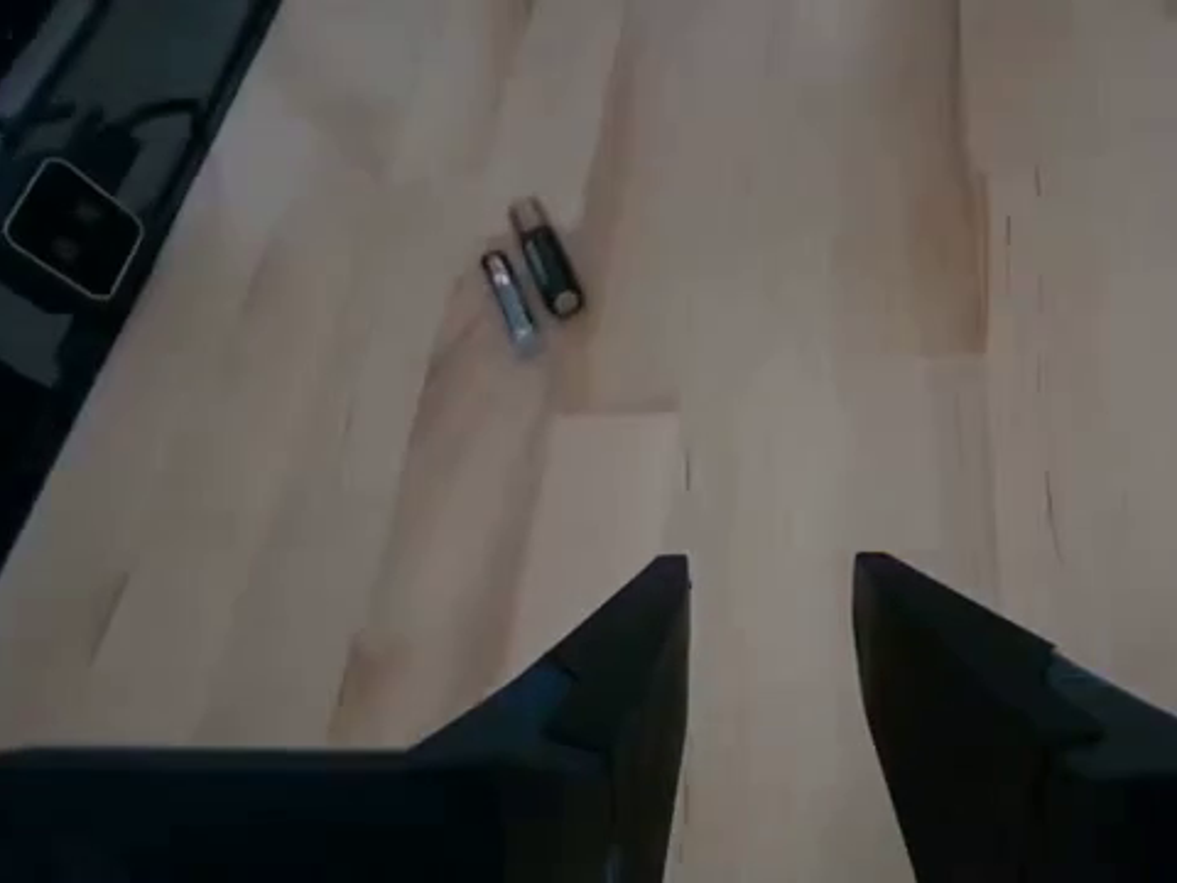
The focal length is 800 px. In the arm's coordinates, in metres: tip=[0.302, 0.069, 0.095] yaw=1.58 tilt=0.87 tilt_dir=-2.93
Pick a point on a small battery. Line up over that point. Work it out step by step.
Small battery: at (496, 261)
Going straight down, the gripper lands at: (824, 714)
Gap right in the image ≈ -0.103 m
Gap up in the image ≈ 0.157 m
Image right, in the arm's axes = (cos(yaw), sin(yaw)) = (cos(1.58), sin(1.58)) = (-0.009, 1.000)
Image up, in the arm's axes = (-sin(yaw), cos(yaw)) = (-1.000, -0.009)
Move = gap right × image right + gap up × image up = -0.103 × (-0.009, 1.000) + 0.157 × (-1.000, -0.009) = (-0.156, -0.104) m
New position = tip + move = (0.302, 0.069) + (-0.156, -0.104) = (0.146, -0.035) m
Length of the move = √((-0.156)² + (-0.104)²) = 0.187 m
Lined up before the move (within 0.02 m)? 0.187 ≥ 0.02, so no
